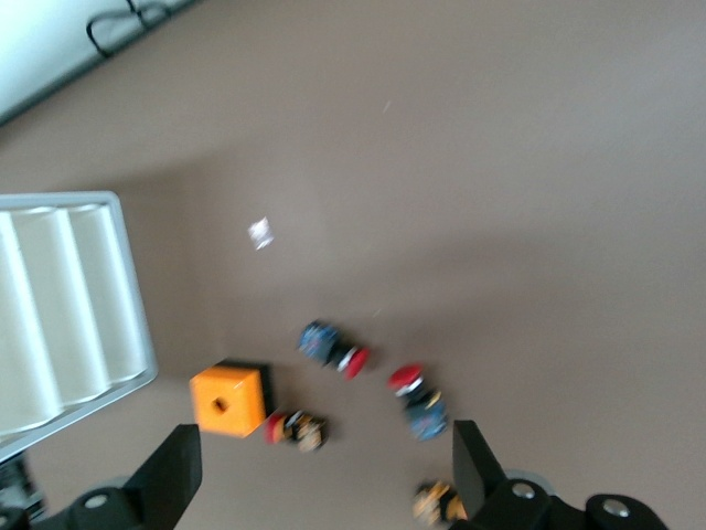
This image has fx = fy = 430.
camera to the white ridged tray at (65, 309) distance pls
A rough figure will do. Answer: 55 cm
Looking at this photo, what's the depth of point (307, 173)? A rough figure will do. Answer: 50 cm
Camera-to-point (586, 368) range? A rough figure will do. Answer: 42 cm
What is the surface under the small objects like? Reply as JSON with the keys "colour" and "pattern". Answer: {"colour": "greyish beige", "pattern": "plain"}
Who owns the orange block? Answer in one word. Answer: Unknown
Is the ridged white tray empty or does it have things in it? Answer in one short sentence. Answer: The part of it that's in view looks empty.
